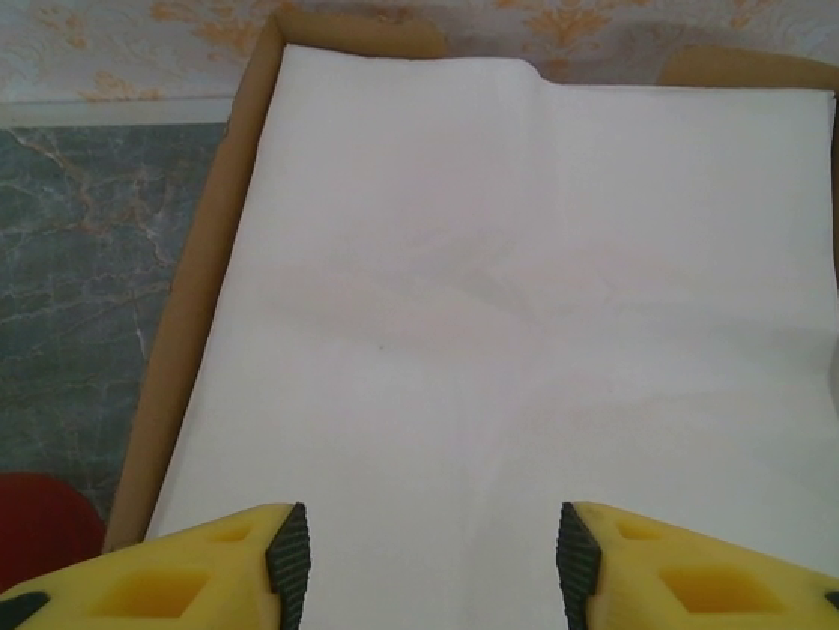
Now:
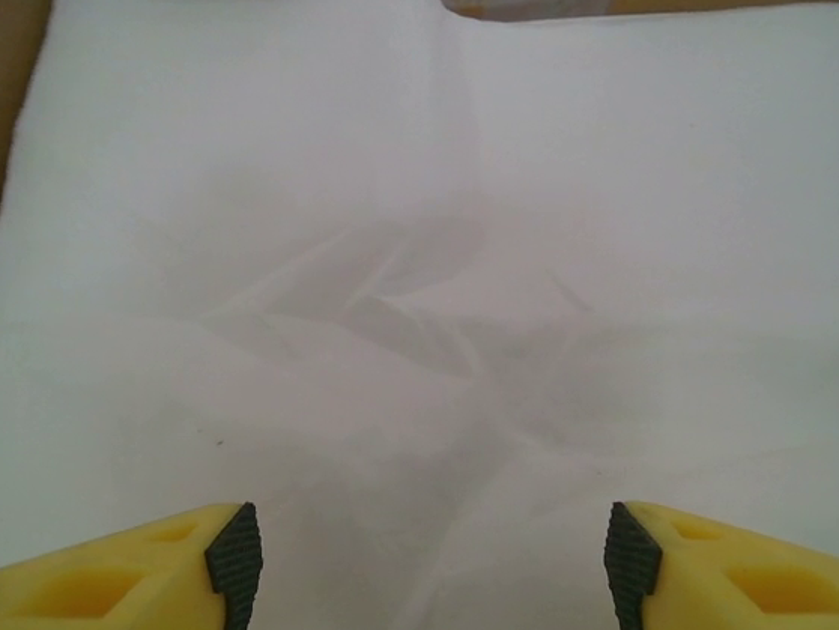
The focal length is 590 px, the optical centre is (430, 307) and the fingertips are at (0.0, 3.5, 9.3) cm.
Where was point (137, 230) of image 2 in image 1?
[331, 214]
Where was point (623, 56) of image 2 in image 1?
[662, 117]
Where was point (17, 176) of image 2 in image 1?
[259, 174]
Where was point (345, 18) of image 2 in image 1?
[472, 83]
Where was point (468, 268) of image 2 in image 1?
[540, 255]
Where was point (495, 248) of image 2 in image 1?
[558, 244]
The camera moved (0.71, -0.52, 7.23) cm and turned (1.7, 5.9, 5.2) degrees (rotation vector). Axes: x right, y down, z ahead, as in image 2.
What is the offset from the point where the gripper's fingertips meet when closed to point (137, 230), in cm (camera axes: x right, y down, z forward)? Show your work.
In image 1: (331, 214)
Lens distortion: small
Corrected for the turn = (331, 214) rotated by (-1.7, -5.9, -5.2) degrees = (260, 242)
Disparity in x = 260 − 137 = 123 px
Pixels from centre = 260 − 430 = -170 px
Depth = (focal length × move right − pixels from centre × move ahead) / disparity = (590 × 0.71 − (-170) × 7.23) / 123 = (418.9 − (-1229.1)) / 123 = 1648 / 123 = 13.4 cm
Right of the camera = (x − centre x) × depth / focal length = (137 − 430) × 13.4 / 590 = -6.7 cm
Down from the camera = (y − centre y) × depth / focal length = (230 − 307) × 13.4 / 590 = -1.7 cm
Offset = (right, down, depth) − fingertips = (-6.7, -1.7, 13.4) − (0.0, 3.5, 9.3) = (-6.7, -5.2, 4.1) cm
Between the fingers? no
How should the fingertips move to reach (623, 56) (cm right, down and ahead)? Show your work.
In image 1: (662, 117)
Lens distortion: small
Corrected for the turn = (662, 117) rotated by (-1.7, -5.9, -5.2) degrees = (576, 125)
Disparity in y = 125 − 56 = 69 px
Pixels from centre = 125 − 307 = -182 px
Depth = (focal length × move down − pixels from centre × move ahead) / disparity = (590 × (-0.52) − (-182) × 7.23) / 69 = (-306.8 − (-1315.86)) / 69 = 1009.06 / 69 = 14.6 cm
Right of the camera = (x − centre x) × depth / focal length = (623 − 430) × 14.6 / 590 = 4.8 cm
Down from the camera = (y − centre y) × depth / focal length = (56 − 307) × 14.6 / 590 = -6.2 cm
Offset = (right, down, depth) − fingertips = (4.8, -6.2, 14.6) − (0.0, 3.5, 9.3) = (4.8, -9.7, 5.3) cm
Between the fingers? no
